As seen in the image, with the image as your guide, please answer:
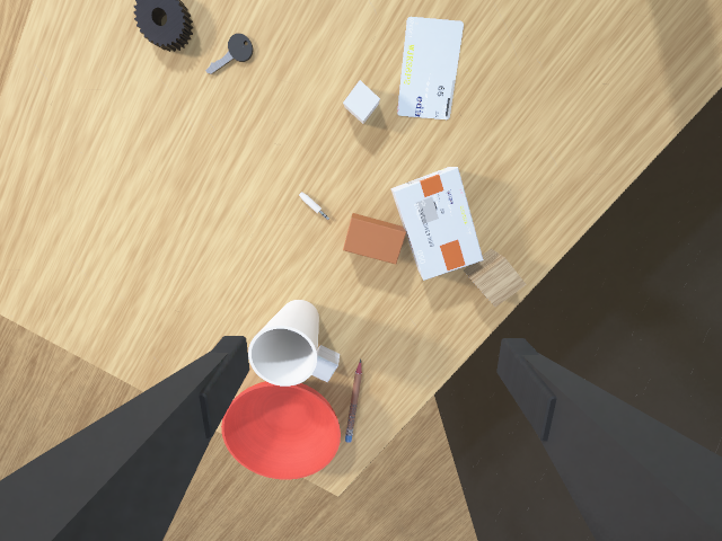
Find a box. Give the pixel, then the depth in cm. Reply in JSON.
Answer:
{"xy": [438, 222], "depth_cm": 33.2}

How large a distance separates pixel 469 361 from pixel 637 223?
0.52 meters

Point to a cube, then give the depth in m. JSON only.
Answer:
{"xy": [494, 277], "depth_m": 0.348}

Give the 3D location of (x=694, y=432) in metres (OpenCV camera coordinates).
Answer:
(0.449, 0.218, 0.446)

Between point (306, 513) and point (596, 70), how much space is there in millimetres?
2107

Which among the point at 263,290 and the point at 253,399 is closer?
the point at 263,290

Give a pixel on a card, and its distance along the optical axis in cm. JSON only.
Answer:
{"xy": [429, 68], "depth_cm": 32.6}

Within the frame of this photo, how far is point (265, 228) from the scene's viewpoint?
1.235 ft

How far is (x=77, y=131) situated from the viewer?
348 millimetres

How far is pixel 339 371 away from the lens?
1.416 feet

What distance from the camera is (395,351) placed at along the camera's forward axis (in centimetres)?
42.1

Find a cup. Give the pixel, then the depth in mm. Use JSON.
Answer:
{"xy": [285, 346], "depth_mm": 384}

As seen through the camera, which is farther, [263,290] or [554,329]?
[554,329]

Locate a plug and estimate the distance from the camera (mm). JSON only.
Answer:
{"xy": [313, 204], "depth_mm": 360}

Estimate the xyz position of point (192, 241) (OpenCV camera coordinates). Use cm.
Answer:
(-19.5, -3.3, 38.2)

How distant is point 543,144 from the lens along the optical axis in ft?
1.14

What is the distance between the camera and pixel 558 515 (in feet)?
1.73

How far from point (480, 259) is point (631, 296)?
1.652 ft

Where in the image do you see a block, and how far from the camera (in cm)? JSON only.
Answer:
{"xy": [375, 238], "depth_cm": 34.0}

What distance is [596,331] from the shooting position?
2.173 feet

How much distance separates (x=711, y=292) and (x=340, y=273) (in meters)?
0.60

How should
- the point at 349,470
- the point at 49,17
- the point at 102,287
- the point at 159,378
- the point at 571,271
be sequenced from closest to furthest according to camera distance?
the point at 49,17
the point at 102,287
the point at 159,378
the point at 349,470
the point at 571,271

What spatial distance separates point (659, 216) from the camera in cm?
69.4
